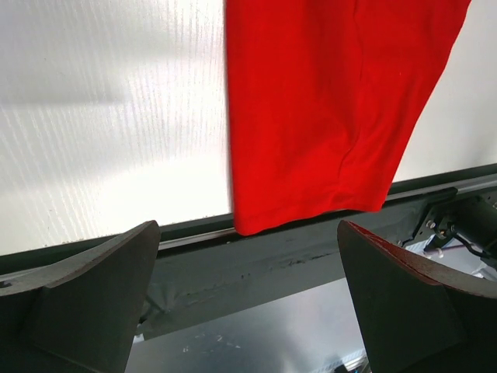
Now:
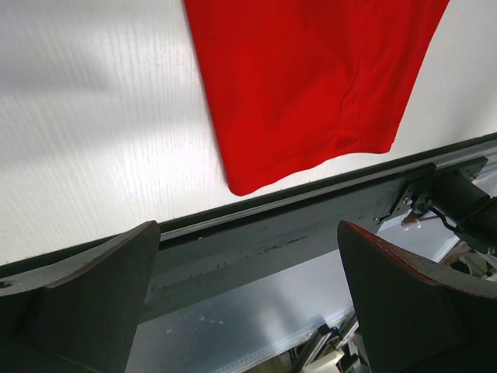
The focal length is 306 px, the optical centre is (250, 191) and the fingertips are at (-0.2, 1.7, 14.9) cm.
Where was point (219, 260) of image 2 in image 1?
[244, 270]
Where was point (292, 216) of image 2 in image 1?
[317, 229]
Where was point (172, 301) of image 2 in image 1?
[194, 312]
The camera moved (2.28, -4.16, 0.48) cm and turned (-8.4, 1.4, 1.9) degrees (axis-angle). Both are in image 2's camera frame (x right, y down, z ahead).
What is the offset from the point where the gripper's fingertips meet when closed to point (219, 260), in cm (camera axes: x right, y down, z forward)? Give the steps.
Match in image 1: (244, 270)
Lens distortion: small
Corrected for the turn = (244, 270) rotated by (8.4, -1.4, -1.9) degrees = (239, 224)
Parallax in y = 224 - 260 = -36 px
Pixels from centre = 224 - 191 = 33 px
Depth = (focal length · move down - pixels from centre · move ahead) / parallax = (306 · (-4.16) - 33 · 0.48) / (-36) = (-1272.96 - 15.84) / (-36) = -1288.8 / (-36) = 35.8 cm
Right of the camera = (x - centre x) · depth / focal length = (219 - 250) · 35.8 / 306 = -3.6 cm
Down from the camera = (y - centre y) · depth / focal length = (260 - 191) · 35.8 / 306 = 8.1 cm
Offset = (right, down, depth) - fingertips = (-3.6, 8.1, 35.8) - (-0.2, 1.7, 14.9) = (-3.4, 6.4, 20.9) cm
Is that point where the fingertips would close? no
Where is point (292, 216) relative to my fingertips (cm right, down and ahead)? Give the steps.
Match in image 1: (317, 229)
Lens distortion: small
Corrected for the turn = (317, 229) rotated by (8.4, -1.4, -1.9) degrees = (309, 182)
Parallax in y = 182 - 216 = -34 px
Pixels from centre = 182 - 191 = -9 px
Depth = (focal length · move down - pixels from centre · move ahead) / parallax = (306 · (-4.16) - (-9) · 0.48) / (-34) = (-1272.96 - (-4.32)) / (-34) = -1268.64 / (-34) = 37.3 cm
Right of the camera = (x - centre x) · depth / focal length = (292 - 250) · 37.3 / 306 = 5.1 cm
Down from the camera = (y - centre y) · depth / focal length = (216 - 191) · 37.3 / 306 = 3.0 cm
Offset = (right, down, depth) - fingertips = (5.1, 3.0, 37.3) - (-0.2, 1.7, 14.9) = (5.3, 1.3, 22.4) cm
Is that point where the fingertips would close? no
